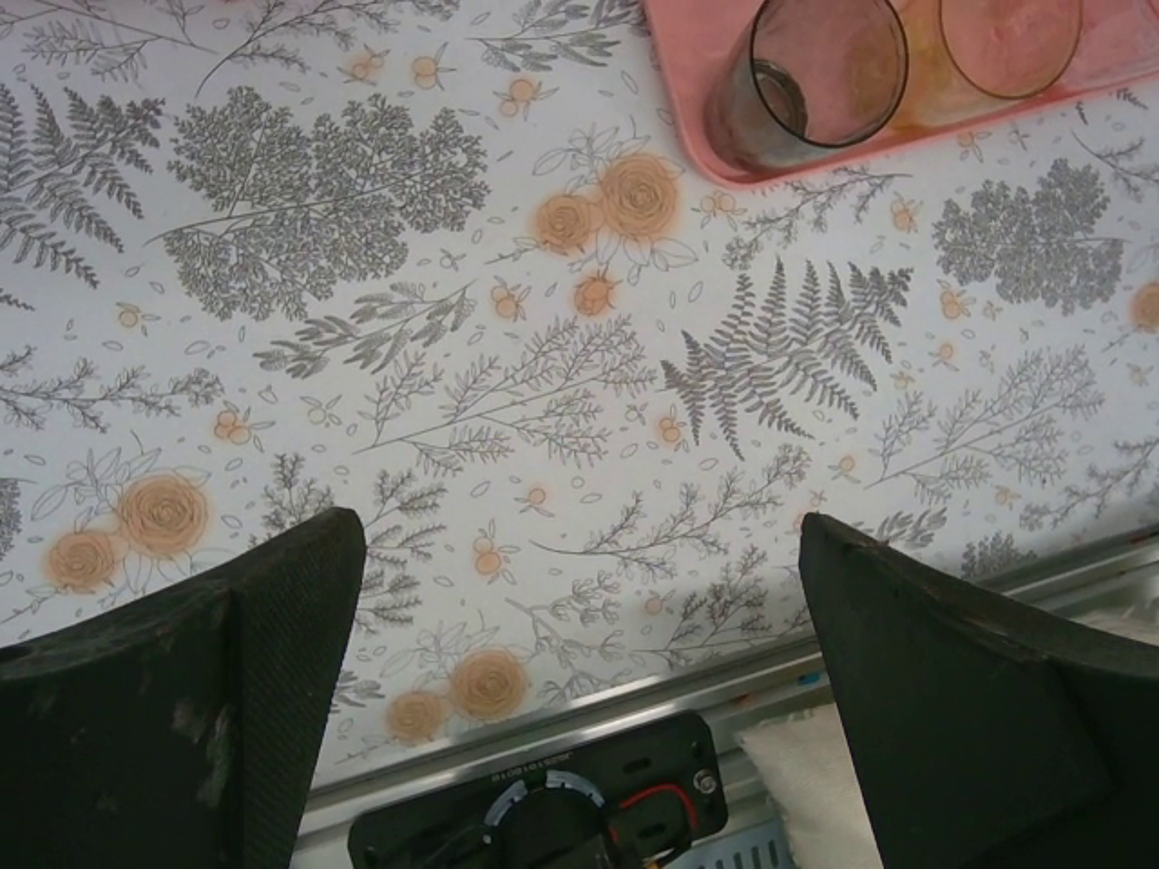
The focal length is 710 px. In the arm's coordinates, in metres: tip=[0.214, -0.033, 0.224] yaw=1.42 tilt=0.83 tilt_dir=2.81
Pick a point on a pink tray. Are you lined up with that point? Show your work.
Pink tray: at (694, 31)
Spot straight below the gripper: (502, 448)
Error right in the picture ~ 0.099 m
Error up in the picture ~ 0.214 m
Picture right, in the arm's axes = (cos(yaw), sin(yaw)) = (cos(1.42), sin(1.42)) = (0.150, 0.989)
Picture up, in the arm's axes = (-sin(yaw), cos(yaw)) = (-0.989, 0.150)
Move = error right * picture right + error up * picture up = 0.099 * (0.150, 0.989) + 0.214 * (-0.989, 0.150) = (-0.197, 0.130) m
Goal = tip + move = (0.214, -0.033) + (-0.197, 0.130) = (0.017, 0.097) m
Length of the move = sqrt((-0.197)**2 + 0.130**2) = 0.236 m
Lined up (within 0.02 m)? 0.236 >= 0.02, so no
